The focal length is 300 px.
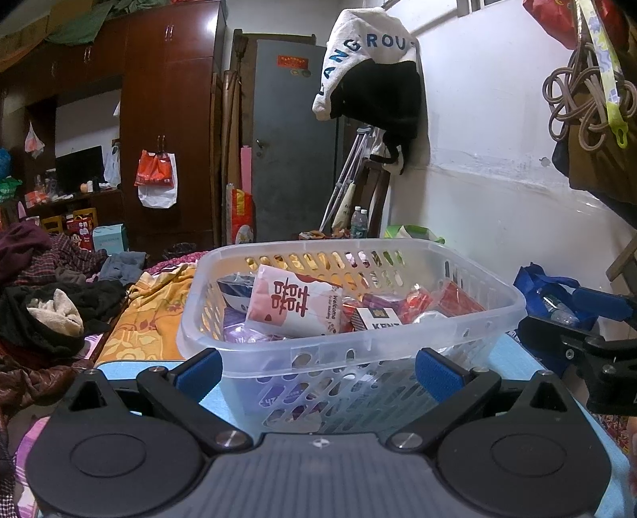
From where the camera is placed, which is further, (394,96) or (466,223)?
(394,96)

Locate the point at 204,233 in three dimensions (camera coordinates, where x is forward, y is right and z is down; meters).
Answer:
(2.270, -0.915, -0.213)

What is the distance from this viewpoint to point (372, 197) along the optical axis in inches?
65.40

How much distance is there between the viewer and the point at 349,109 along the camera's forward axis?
3.823 ft

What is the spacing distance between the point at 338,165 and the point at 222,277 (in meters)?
2.55

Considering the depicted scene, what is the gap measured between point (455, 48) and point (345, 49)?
0.45m

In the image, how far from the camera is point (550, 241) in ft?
2.02

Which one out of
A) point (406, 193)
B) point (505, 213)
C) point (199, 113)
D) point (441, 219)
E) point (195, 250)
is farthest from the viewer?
point (195, 250)

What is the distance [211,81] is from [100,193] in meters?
1.28

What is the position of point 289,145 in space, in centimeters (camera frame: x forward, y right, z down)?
(249.6, -25.1, -100.6)

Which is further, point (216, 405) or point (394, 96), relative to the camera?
point (394, 96)

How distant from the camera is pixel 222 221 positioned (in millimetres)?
2435

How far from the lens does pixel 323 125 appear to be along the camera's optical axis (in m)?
2.51

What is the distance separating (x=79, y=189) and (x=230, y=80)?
1.68 metres

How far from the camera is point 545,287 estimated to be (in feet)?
1.96

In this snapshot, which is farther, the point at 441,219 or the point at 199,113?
the point at 199,113

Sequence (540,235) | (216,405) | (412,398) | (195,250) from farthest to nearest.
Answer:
(195,250) > (540,235) > (216,405) > (412,398)

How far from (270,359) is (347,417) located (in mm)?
107

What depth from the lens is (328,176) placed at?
105.09 inches

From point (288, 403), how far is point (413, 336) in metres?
0.10

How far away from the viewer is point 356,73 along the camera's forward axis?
3.473ft

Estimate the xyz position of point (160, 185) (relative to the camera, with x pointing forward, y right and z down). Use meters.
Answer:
(2.007, -1.197, -0.586)

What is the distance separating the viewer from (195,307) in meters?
0.19
